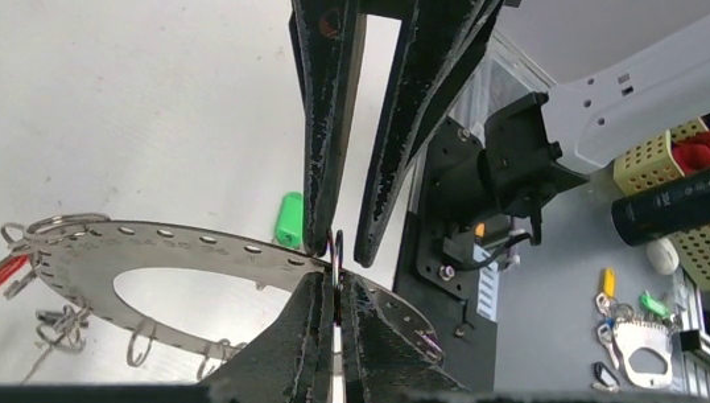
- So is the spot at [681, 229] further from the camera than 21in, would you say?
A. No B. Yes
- B
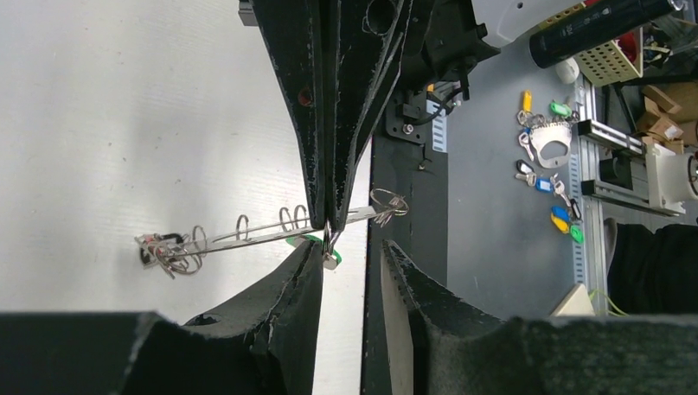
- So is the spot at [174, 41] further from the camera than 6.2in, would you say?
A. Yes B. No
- A
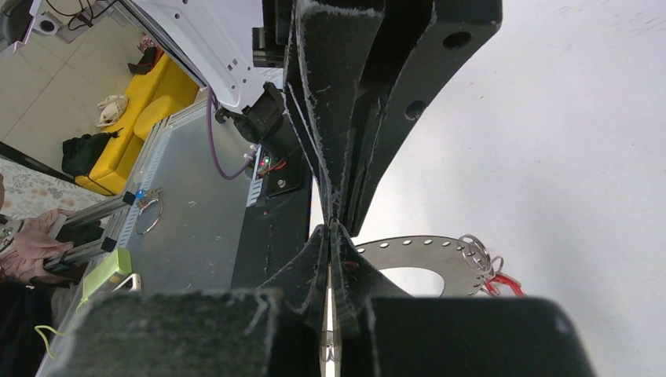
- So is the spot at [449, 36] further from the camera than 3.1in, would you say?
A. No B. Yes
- B
